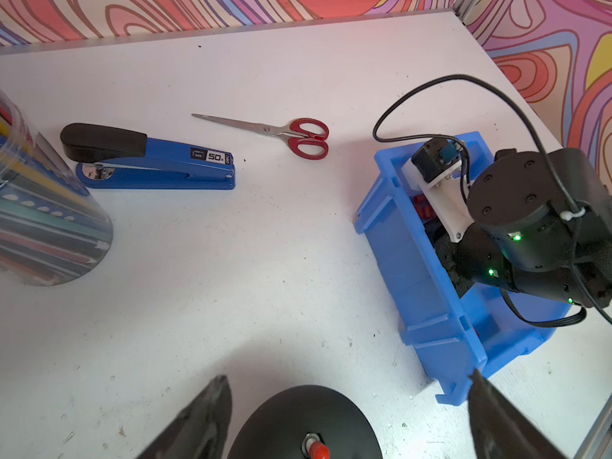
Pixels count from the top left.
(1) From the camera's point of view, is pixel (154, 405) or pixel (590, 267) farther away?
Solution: Pixel (154, 405).
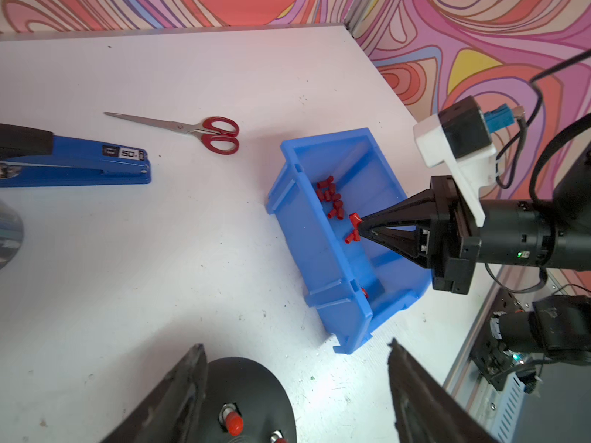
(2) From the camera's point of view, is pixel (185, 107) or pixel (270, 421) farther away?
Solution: Pixel (185, 107).
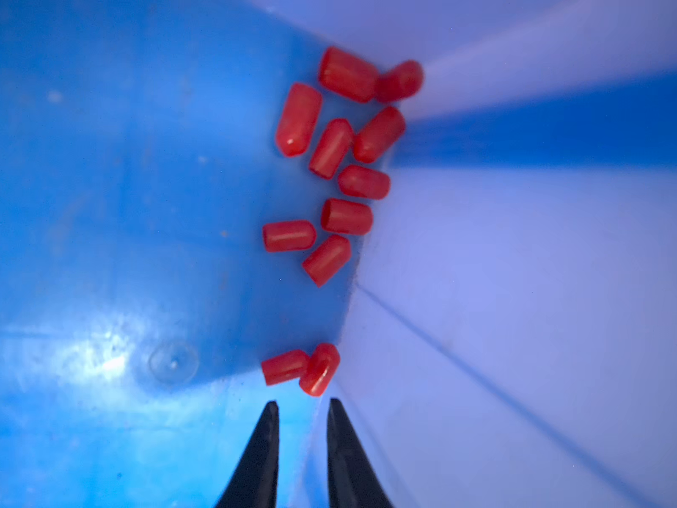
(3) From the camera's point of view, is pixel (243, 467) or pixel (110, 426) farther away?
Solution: Pixel (110, 426).
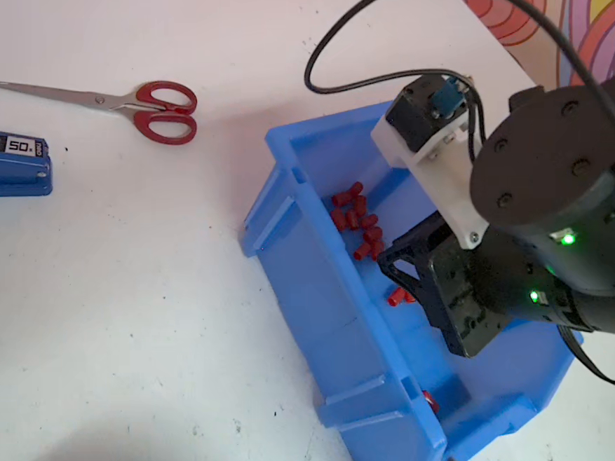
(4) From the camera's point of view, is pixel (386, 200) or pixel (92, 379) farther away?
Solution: Pixel (386, 200).
